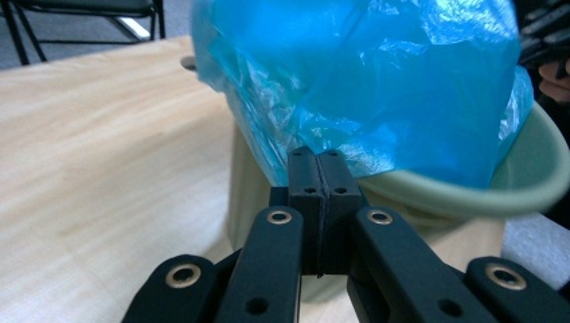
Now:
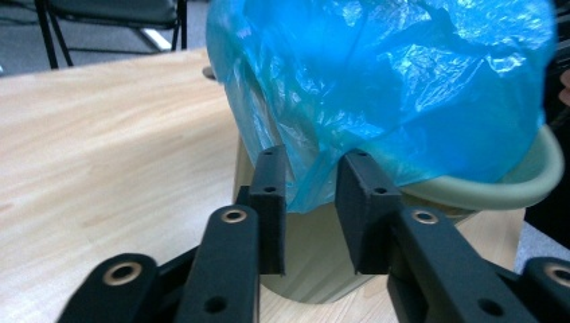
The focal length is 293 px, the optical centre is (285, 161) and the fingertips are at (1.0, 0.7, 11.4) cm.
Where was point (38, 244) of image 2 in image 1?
[12, 257]
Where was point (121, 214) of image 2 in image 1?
[101, 220]
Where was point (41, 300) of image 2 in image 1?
[17, 318]
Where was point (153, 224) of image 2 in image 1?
[136, 227]
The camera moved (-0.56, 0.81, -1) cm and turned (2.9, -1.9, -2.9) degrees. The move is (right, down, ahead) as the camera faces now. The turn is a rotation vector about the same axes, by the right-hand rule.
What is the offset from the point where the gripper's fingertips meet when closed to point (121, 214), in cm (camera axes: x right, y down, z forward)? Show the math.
In image 1: (101, 220)
Lens distortion: small
With the camera's turn undone = (101, 220) rotated by (-2.9, 1.9, 2.9) degrees = (109, 225)
Disparity in x = 109 - 121 = -12 px
Pixels from centre = 109 - 285 = -176 px
Depth = (focal length × move right - pixels from centre × move ahead) / disparity = (293 × (-0.56) - (-176) × (-1)) / (-12) = (-164.08 - 176) / (-12) = -340.08 / (-12) = 28.3 cm
Right of the camera = (x - centre x) × depth / focal length = (121 - 285) × 28.3 / 293 = -15.8 cm
Down from the camera = (y - centre y) × depth / focal length = (214 - 161) × 28.3 / 293 = 5.1 cm
Offset = (right, down, depth) - fingertips = (-15.8, 5.1, 28.3) - (1.0, 0.7, 11.4) = (-16.8, 4.4, 16.9) cm
Between the fingers? no
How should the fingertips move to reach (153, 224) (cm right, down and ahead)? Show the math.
In image 1: (136, 227)
Lens distortion: small, but the point shifts too little to triangulate reliably
Estimated depth ≈ 28.1 cm
Right of the camera = (x - centre x) × depth / focal length = (153 - 285) × 28.1 / 293 = -12.7 cm
Down from the camera = (y - centre y) × depth / focal length = (224 - 161) × 28.1 / 293 = 6.0 cm
Offset = (right, down, depth) - fingertips = (-12.7, 6.0, 28.1) - (1.0, 0.7, 11.4) = (-13.7, 5.3, 16.7) cm
Between the fingers? no
